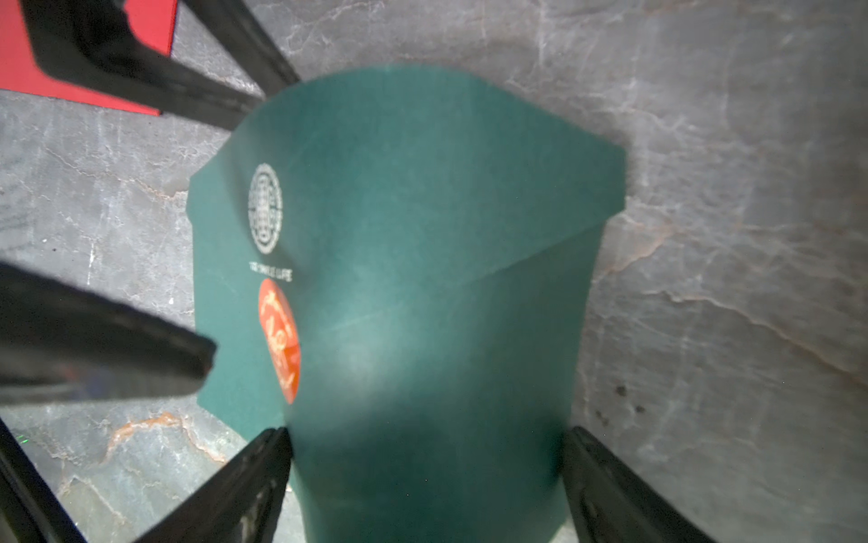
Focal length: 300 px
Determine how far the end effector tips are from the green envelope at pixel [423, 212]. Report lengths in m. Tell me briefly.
approx 0.068 m
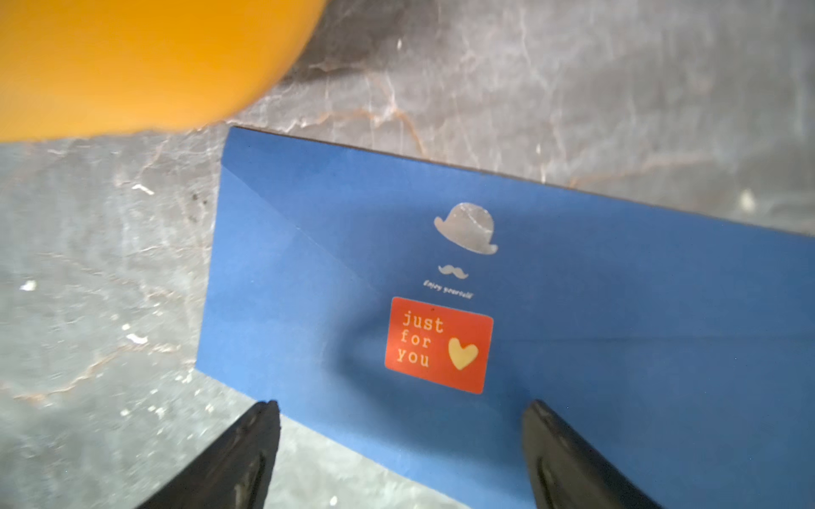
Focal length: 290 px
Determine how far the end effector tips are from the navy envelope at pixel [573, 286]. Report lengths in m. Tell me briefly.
approx 0.069 m
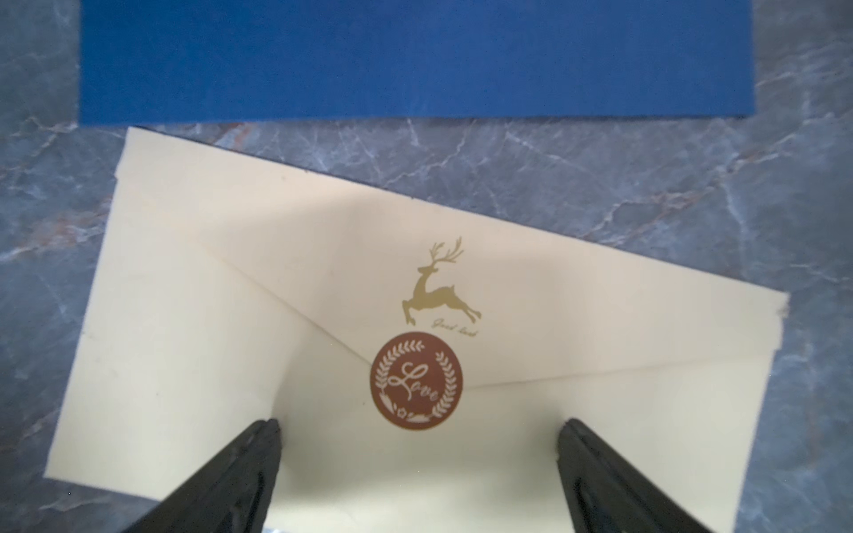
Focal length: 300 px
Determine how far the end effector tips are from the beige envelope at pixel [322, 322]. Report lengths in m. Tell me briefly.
approx 0.046 m
